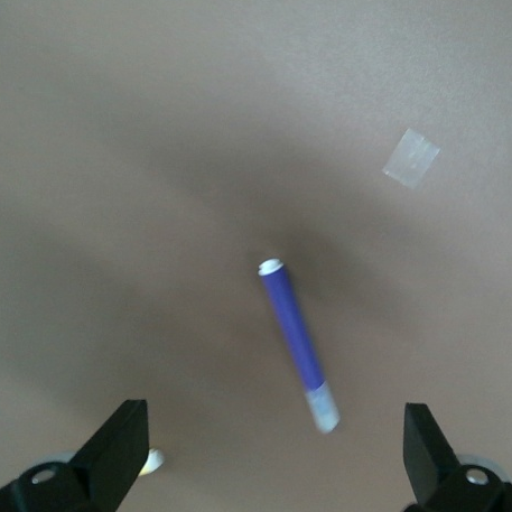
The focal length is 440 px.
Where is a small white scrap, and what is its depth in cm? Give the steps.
Position in the image: (415, 154)
Edges: (398, 180), (424, 137)
Apparent span = sqrt((424 - 398)^2 + (180 - 137)^2) = 50 px
Physical span: about 3.0 cm
Depth = focal length * physical span / apparent span = 440 * 3.0 / 50 = 26.4 cm
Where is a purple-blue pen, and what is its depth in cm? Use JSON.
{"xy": [272, 271], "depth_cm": 28.7}
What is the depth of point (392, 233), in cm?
27.9
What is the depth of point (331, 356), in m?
0.308
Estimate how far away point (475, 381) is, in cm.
30.3
